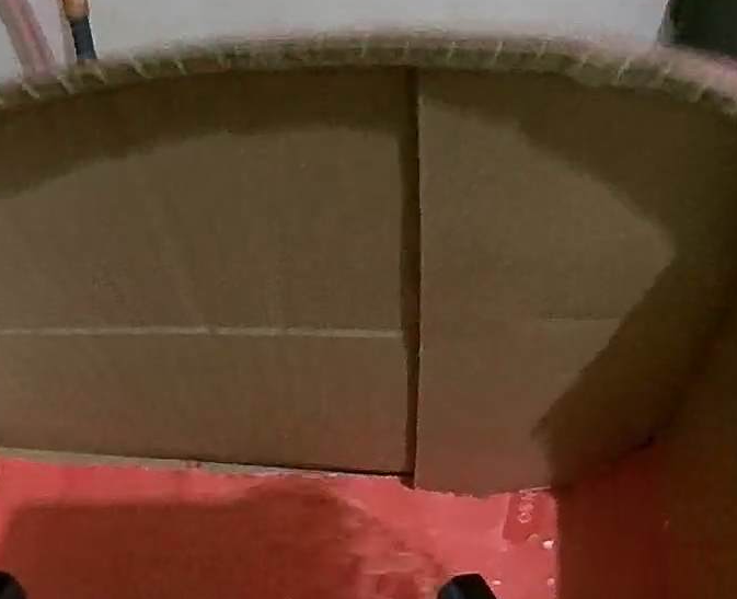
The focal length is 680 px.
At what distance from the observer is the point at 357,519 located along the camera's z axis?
7.67 inches

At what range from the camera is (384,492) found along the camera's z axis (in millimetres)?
199

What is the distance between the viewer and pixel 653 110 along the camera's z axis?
99mm

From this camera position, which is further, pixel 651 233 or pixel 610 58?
pixel 651 233

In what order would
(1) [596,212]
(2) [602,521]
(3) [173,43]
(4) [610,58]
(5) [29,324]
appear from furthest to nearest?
(3) [173,43]
(2) [602,521]
(5) [29,324]
(1) [596,212]
(4) [610,58]

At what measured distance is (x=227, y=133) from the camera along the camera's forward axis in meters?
0.109

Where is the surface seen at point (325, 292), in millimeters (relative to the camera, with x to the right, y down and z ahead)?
(-9, -1, 139)

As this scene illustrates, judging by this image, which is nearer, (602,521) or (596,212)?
(596,212)

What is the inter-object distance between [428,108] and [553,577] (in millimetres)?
143

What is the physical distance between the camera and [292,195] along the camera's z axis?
0.392 feet

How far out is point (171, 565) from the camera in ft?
0.610

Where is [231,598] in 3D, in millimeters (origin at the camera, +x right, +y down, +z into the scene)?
(-38, 87, 180)

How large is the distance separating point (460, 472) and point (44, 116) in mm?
143

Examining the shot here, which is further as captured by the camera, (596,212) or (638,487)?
(638,487)

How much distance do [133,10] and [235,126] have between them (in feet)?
3.529

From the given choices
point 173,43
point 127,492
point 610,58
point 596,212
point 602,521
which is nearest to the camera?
point 610,58

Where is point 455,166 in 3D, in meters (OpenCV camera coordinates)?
(0.015, -0.022, 0.112)

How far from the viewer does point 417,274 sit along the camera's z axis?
0.438 feet

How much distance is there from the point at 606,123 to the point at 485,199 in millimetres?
26

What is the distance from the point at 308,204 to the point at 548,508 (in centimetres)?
12.8

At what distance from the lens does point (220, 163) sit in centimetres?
11.4

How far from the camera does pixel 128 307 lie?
0.145 m

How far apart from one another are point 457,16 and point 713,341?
39.41 inches
